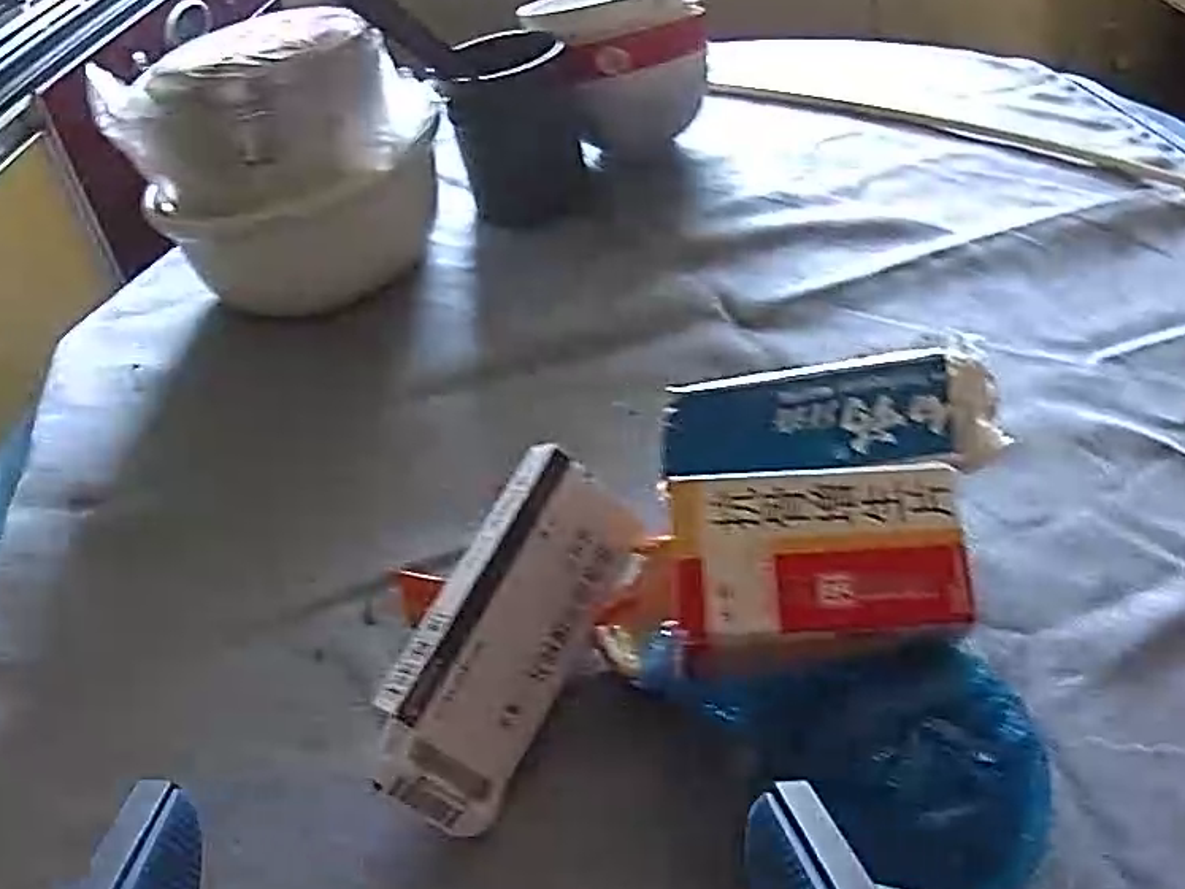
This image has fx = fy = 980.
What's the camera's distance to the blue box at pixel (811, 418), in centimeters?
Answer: approx. 27.6 cm
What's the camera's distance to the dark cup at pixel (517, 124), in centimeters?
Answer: approx. 52.1 cm
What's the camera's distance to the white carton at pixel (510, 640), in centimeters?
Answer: approx. 30.6 cm
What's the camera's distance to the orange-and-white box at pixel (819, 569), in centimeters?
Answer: approx. 24.1 cm
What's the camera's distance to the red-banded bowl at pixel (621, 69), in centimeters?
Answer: approx. 52.3 cm
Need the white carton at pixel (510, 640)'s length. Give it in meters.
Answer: approx. 0.121 m
